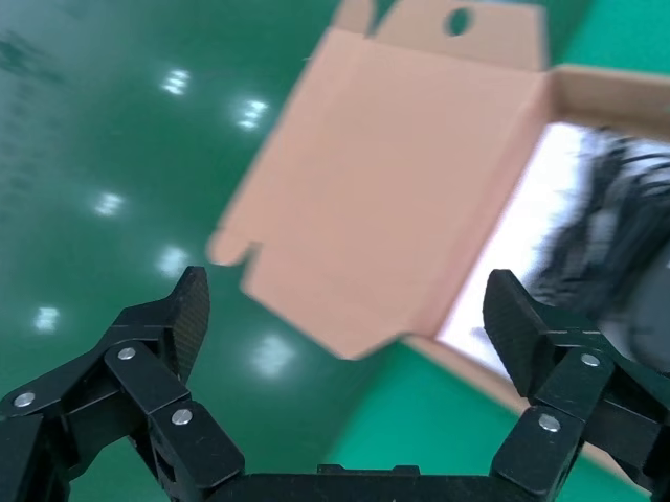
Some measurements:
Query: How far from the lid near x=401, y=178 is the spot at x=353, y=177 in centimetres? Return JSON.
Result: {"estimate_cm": 5}
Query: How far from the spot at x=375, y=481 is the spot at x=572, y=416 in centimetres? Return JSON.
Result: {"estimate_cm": 4}
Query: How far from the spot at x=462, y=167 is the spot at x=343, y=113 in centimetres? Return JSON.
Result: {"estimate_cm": 14}
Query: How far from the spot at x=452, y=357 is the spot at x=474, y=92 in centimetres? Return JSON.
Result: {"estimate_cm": 22}
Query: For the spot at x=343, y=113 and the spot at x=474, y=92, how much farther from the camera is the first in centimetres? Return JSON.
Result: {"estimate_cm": 6}
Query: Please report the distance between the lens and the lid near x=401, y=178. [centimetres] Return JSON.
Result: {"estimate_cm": 40}
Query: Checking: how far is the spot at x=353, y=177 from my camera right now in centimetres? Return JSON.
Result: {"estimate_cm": 42}
